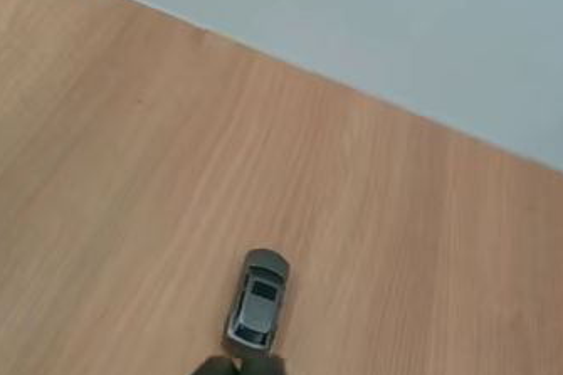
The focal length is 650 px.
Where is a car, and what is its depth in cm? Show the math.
Position in the image: (266, 271)
Opposite edges: (236, 294), (280, 307)
Size in the image = sqrt((280 - 236)**2 + (307 - 294)**2) = 46 px
Real size ~ 2.4 cm
Distance = focal length * real size / size in the image = 650 * 2.4 / 46 = 33.9 cm
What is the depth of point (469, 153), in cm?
51.7
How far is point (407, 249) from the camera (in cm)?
43.1
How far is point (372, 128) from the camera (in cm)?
49.9
